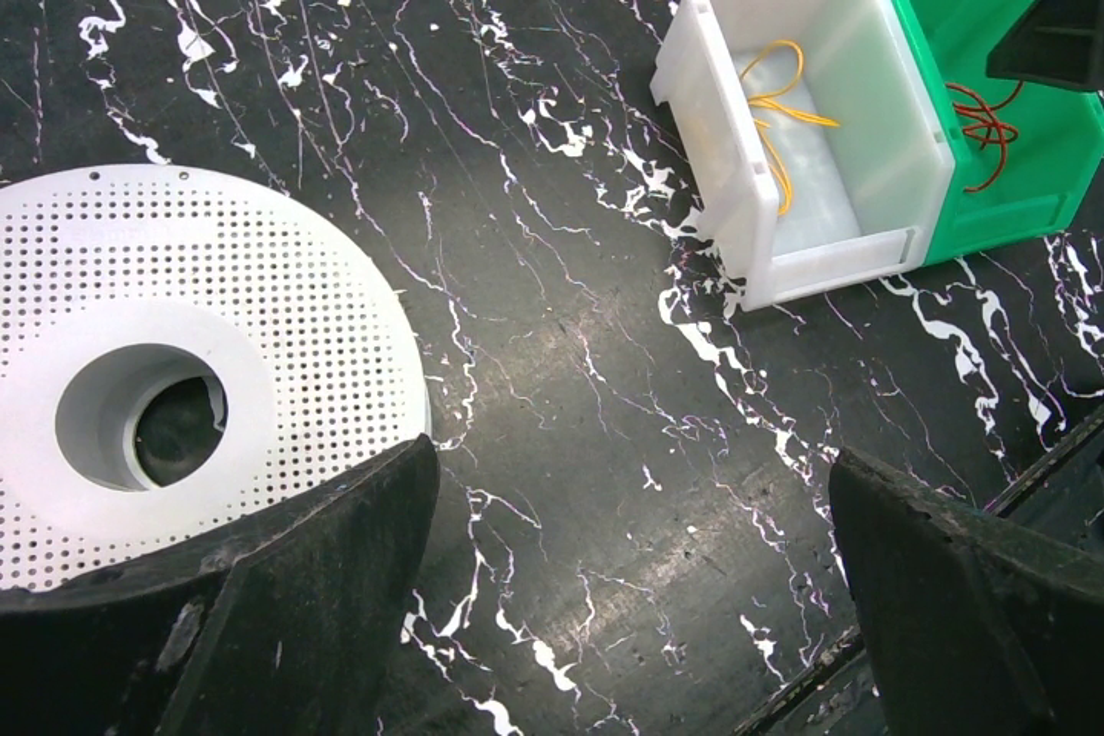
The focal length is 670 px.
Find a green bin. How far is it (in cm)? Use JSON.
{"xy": [1000, 215], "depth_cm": 39.5}
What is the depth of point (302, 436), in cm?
25.3
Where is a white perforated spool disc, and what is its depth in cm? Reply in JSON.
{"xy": [120, 230], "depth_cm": 25.0}
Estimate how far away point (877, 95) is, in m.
0.379
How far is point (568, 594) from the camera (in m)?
0.332
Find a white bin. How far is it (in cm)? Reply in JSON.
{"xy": [868, 167], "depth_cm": 40.0}
